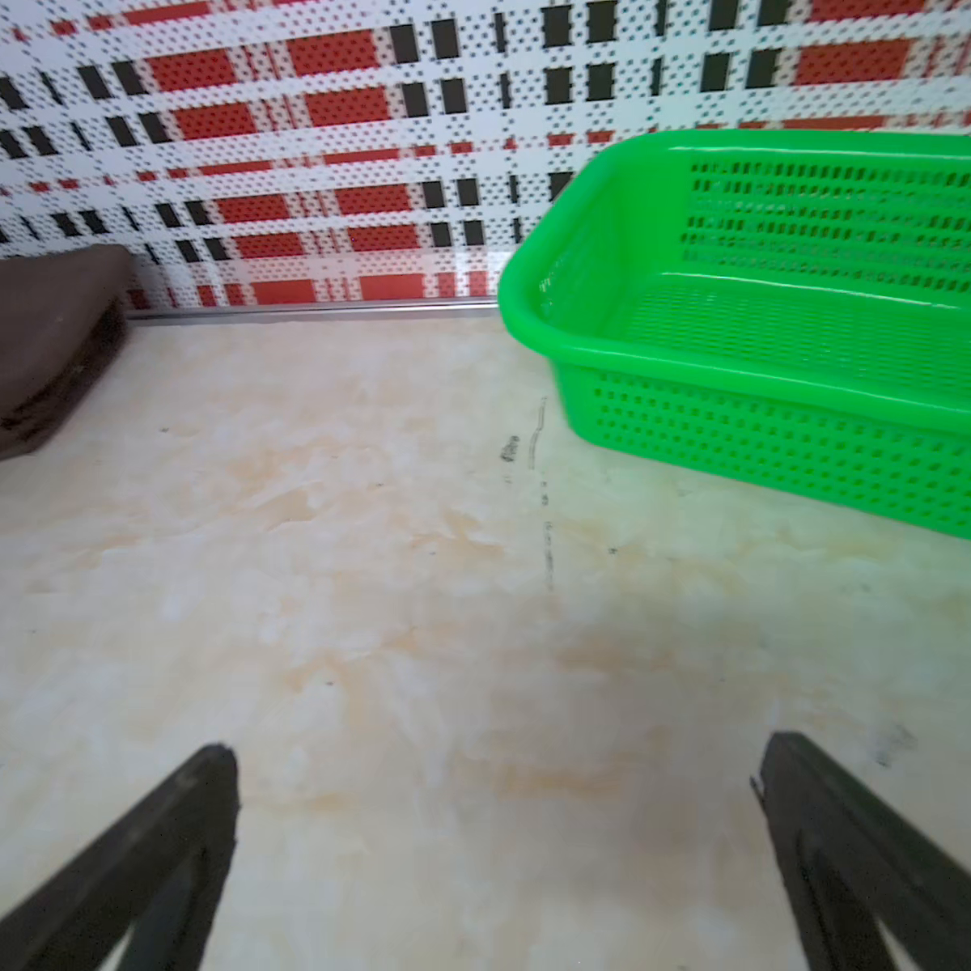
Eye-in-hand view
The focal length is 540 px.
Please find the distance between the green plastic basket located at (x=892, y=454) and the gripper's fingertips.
242 millimeters.
